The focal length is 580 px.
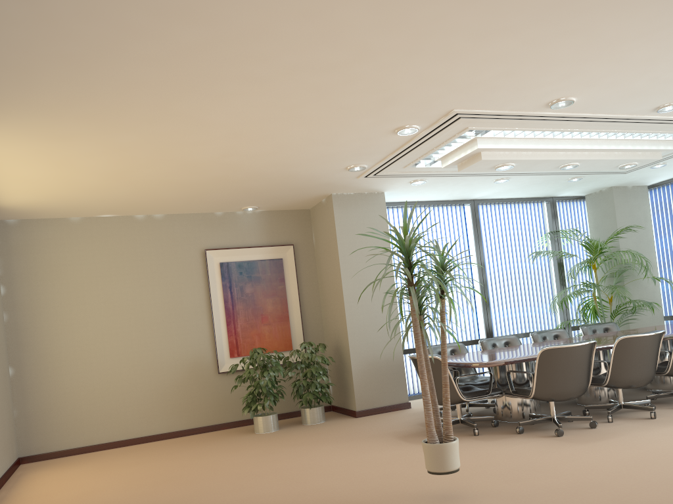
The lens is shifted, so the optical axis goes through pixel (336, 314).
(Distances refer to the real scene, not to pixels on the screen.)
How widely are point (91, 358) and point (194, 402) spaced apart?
1.46 m

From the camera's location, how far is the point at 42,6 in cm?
292

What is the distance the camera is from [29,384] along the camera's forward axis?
284 inches

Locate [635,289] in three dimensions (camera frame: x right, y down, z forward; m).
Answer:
(4.99, -0.40, 9.68)

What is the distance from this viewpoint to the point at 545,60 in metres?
4.27

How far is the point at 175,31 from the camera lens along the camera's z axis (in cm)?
330

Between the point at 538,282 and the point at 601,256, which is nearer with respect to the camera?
the point at 601,256

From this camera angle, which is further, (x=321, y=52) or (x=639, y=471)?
(x=639, y=471)

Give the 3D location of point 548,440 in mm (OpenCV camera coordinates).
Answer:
(1948, 1164, 5326)

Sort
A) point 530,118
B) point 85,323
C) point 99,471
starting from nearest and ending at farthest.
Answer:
point 530,118 < point 99,471 < point 85,323

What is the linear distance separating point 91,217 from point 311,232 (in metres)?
3.05

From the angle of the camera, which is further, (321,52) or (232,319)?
(232,319)

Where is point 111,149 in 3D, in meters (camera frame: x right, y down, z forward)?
(-1.99, -1.45, 5.12)

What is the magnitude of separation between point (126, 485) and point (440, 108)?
14.6 feet

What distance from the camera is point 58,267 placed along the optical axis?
24.3 feet

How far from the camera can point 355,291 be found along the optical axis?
7.86 meters

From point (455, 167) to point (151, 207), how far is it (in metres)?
3.83

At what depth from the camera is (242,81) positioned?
404 centimetres

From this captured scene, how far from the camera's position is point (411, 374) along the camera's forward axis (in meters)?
8.96

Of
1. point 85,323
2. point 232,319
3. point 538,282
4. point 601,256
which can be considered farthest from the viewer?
point 538,282

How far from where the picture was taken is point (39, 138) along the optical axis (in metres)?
4.68

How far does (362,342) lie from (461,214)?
10.1 ft

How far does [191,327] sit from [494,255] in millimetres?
5045
